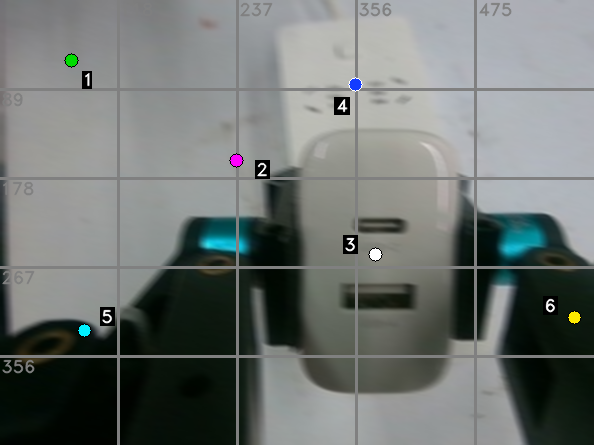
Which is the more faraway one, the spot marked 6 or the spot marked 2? The spot marked 2
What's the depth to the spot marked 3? About 8.9 centimetres
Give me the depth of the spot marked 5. About 6.4 centimetres
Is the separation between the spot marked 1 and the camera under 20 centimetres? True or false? False
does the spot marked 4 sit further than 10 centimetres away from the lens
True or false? True
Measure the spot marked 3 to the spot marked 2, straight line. About 18.5 centimetres
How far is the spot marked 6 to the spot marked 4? About 20.4 centimetres
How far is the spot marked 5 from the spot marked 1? About 29.6 centimetres
